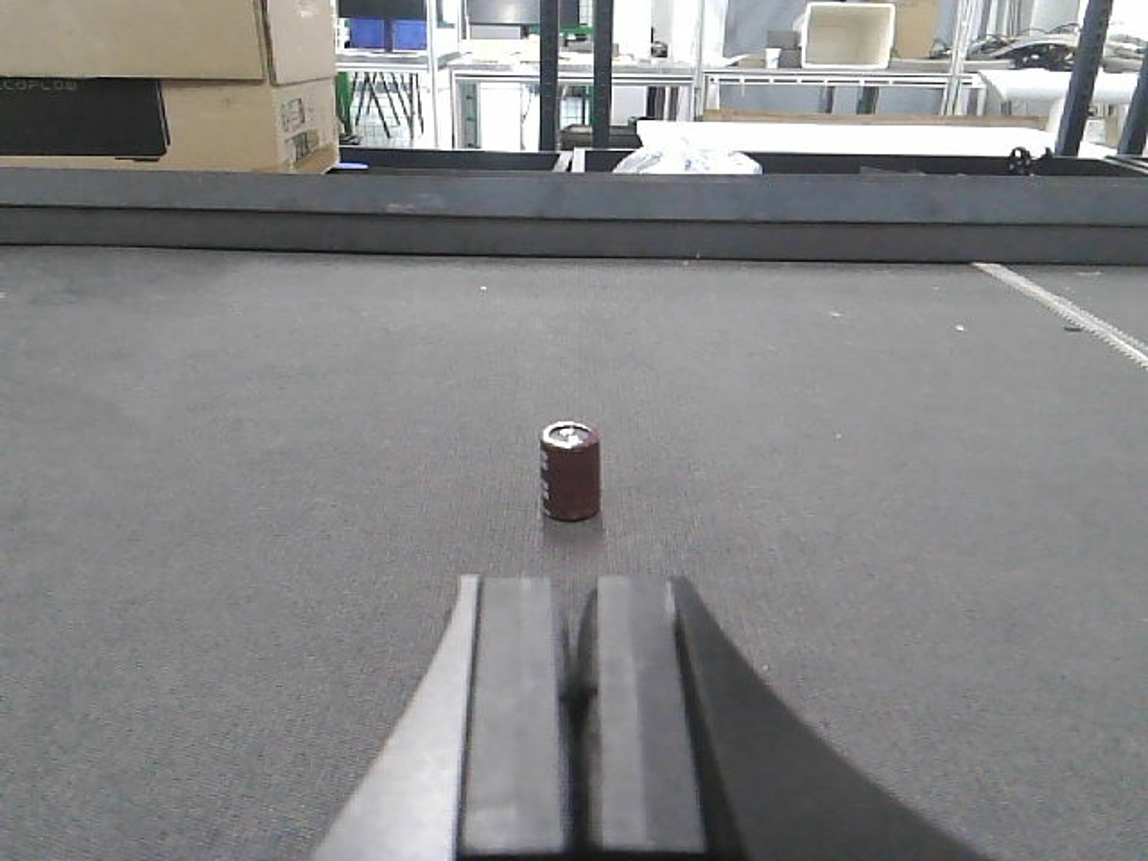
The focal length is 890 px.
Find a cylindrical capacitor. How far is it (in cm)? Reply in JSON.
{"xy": [571, 470], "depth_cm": 41.9}
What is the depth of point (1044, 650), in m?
0.351
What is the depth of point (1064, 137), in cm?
174.9
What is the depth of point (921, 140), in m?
2.135
